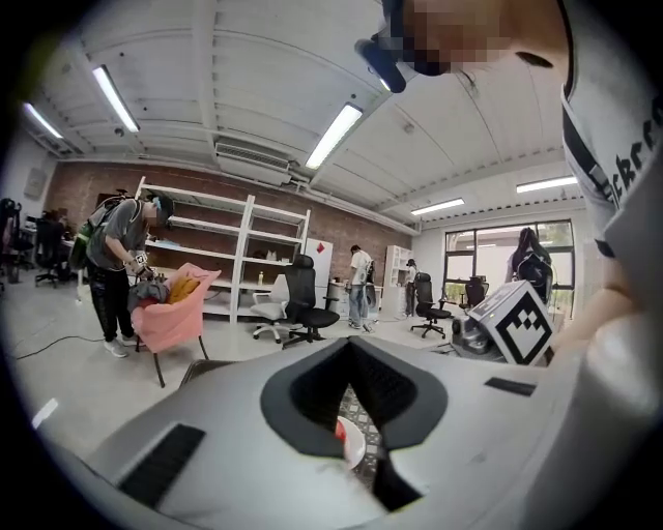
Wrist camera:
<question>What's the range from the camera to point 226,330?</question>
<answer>1553 mm</answer>
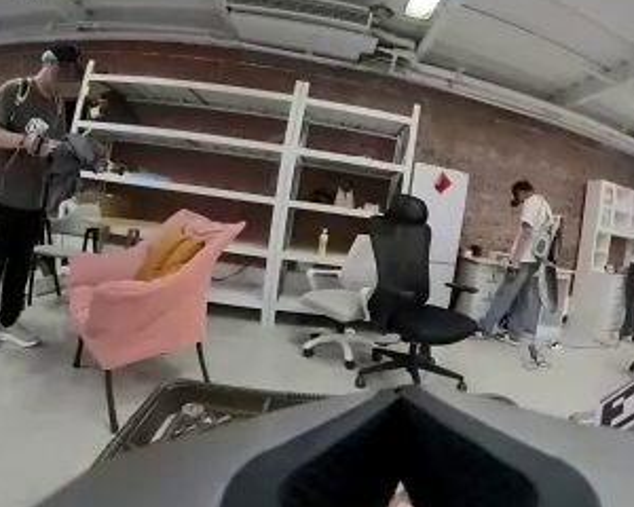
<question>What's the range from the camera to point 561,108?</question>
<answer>2293 mm</answer>
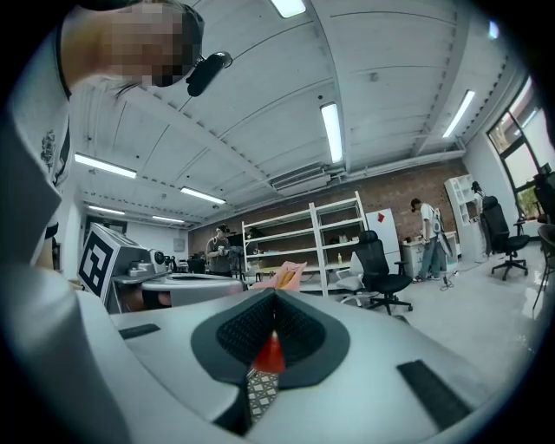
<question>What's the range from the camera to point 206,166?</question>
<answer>2098 mm</answer>
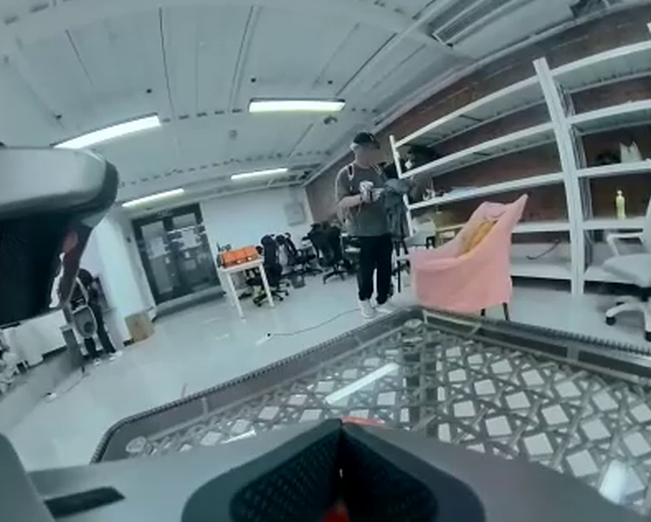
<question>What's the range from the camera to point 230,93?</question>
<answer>2415 mm</answer>
